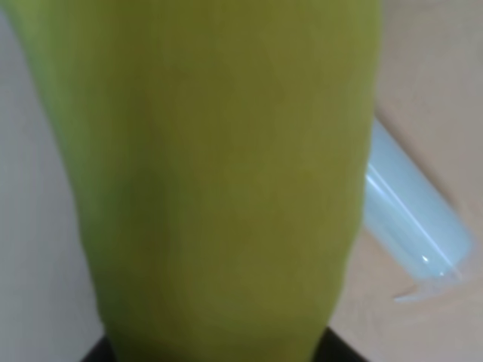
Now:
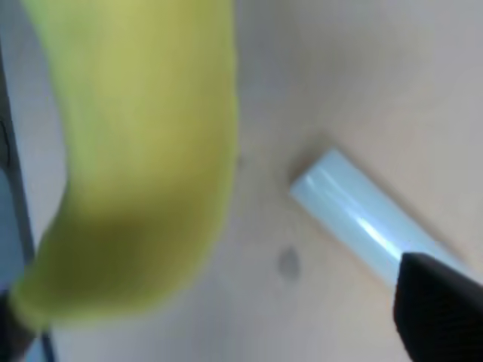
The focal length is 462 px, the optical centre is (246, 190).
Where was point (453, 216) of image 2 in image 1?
[447, 156]
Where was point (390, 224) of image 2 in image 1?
[377, 161]
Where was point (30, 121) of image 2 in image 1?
out of view
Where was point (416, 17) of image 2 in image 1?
out of view
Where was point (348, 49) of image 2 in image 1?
out of view
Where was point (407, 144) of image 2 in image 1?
[406, 66]
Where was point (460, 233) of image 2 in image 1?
[452, 176]
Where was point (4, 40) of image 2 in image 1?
out of view
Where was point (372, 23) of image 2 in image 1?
out of view
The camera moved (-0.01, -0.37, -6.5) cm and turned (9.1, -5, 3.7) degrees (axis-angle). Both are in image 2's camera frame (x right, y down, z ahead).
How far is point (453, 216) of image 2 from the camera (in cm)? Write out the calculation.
Match in image 1: (447, 156)
Lens distortion: small
Without the rotation = (447, 156) rotated by (-9.1, 5, -3.7) degrees = (496, 215)
Shift in x = 496 - 453 = 43 px
Pixels from centre = 496 - 246 = 250 px
Depth = (focal length * move right - pixels from centre * move ahead) / shift = (462 * (-0.01) - 250 * (-6.5)) / 43 = (-4.62 - (-1625)) / 43 = 1620.38 / 43 = 37.7 cm
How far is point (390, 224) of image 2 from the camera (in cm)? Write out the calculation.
Match in image 1: (377, 161)
Lens distortion: small
Without the rotation = (377, 161) rotated by (-9.1, 5, -3.7) degrees = (422, 225)
Shift in x = 422 - 390 = 32 px
Pixels from centre = 422 - 246 = 176 px
Depth = (focal length * move right - pixels from centre * move ahead) / shift = (462 * (-0.01) - 176 * (-6.5)) / 32 = (-4.62 - (-1144)) / 32 = 1139.38 / 32 = 35.6 cm
